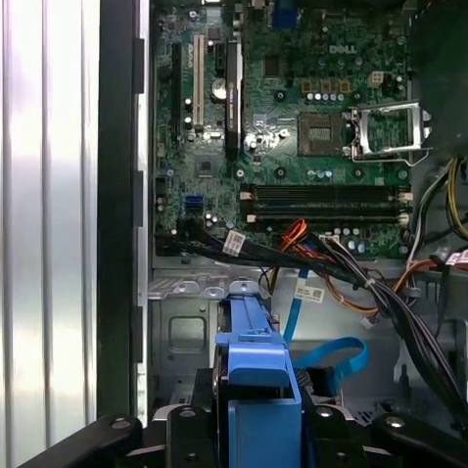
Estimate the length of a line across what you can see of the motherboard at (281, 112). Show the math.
Actual size ≈ 20.0 cm
Endpoints: (280, 233), (283, 28)
Size in pixels = √((283 - 280)² + (233 - 28)²) = 205 px
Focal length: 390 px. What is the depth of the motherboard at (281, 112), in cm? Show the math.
Distance from the camera = focal length · actual size / size in pixels = 390 · 20.0 / 205 = 38.0 cm
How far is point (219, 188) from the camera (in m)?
0.371
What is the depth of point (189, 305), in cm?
38.2
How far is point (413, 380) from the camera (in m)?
0.329
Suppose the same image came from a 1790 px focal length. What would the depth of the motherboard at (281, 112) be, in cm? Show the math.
Distance from the camera = focal length · actual size / size in pixels = 1790 · 20.0 / 205 = 174.6 cm
